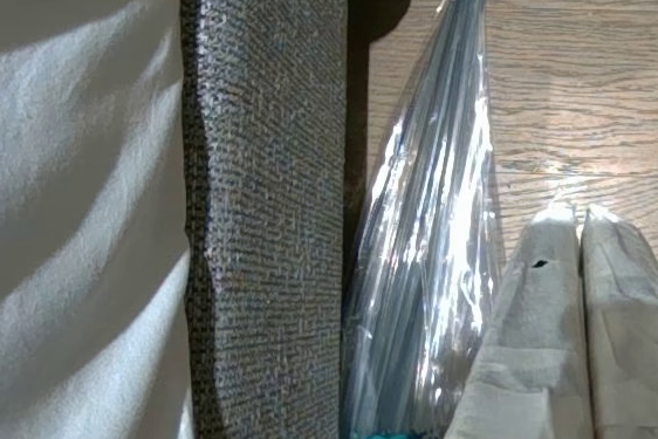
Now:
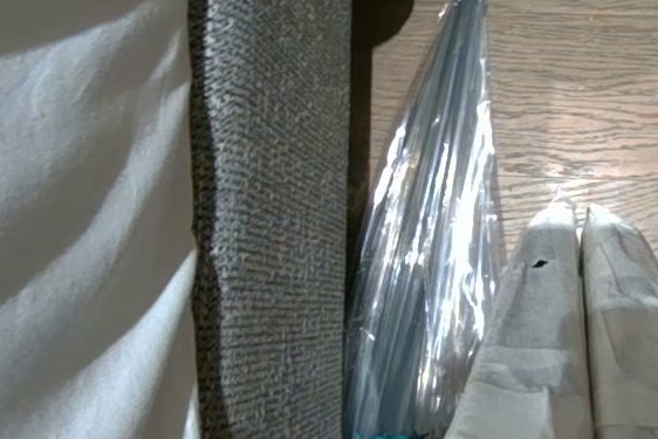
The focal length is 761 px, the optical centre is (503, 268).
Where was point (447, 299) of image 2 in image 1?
[445, 297]
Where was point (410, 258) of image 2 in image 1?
[408, 255]
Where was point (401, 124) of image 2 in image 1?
[398, 121]
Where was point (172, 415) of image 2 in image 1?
[166, 418]
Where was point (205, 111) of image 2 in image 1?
[198, 110]
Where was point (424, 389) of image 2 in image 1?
[422, 387]
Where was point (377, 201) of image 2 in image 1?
[374, 198]
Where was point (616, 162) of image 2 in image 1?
[615, 158]
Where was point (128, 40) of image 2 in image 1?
[118, 38]
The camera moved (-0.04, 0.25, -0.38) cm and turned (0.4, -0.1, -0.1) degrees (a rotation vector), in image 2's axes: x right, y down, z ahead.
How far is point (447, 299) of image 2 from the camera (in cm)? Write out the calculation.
Match in image 1: (445, 297)
Lens distortion: small
With the camera's turn undone = (445, 297) rotated by (-0.4, 0.1, 0.1) degrees = (446, 302)
Disparity in y = 302 - 299 = 3 px, too small to triangulate
Depth by eye ~ 54.8 cm
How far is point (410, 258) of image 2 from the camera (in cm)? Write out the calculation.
Match in image 1: (408, 255)
Lens distortion: small
With the camera's turn undone = (408, 255) rotated by (-0.4, 0.1, 0.1) degrees = (409, 260)
Disparity in y = 260 - 258 = 2 px, too small to triangulate
Depth by eye ~ 55.5 cm
